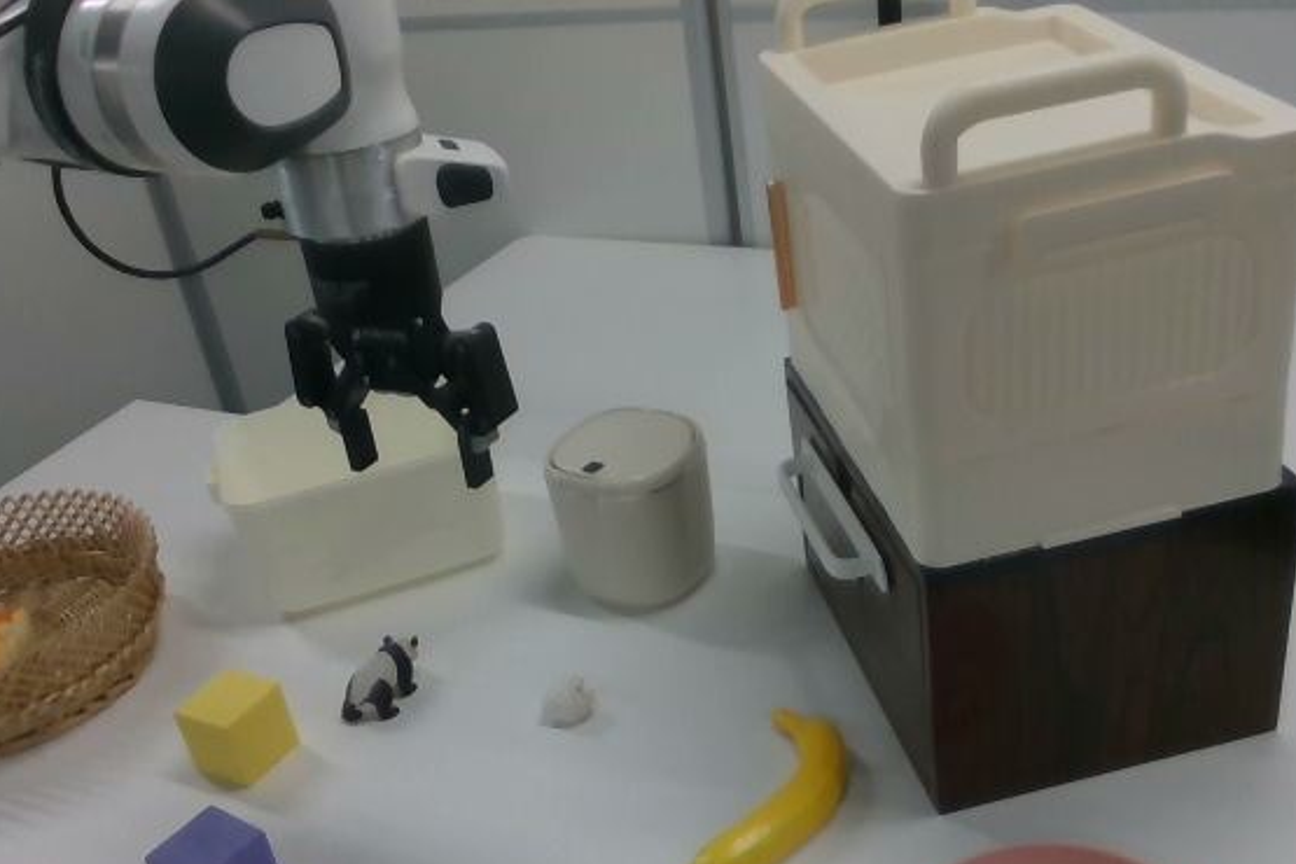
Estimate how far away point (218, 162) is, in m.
0.694
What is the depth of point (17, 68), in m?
0.707
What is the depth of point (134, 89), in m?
0.671
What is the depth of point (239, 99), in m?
0.678
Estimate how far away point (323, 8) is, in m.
0.716
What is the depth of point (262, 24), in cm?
67.7
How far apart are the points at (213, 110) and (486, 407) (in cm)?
23.4
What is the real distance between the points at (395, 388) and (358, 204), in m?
0.127
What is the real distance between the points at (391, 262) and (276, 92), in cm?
13.3
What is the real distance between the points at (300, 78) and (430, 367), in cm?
19.7
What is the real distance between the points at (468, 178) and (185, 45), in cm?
18.2
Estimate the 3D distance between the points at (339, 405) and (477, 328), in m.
0.119
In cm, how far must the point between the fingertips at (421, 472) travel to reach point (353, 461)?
4.6
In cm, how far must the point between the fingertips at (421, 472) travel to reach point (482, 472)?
5.5
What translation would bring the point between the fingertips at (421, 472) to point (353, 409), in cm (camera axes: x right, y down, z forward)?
-4.4, -4.1, 0.0
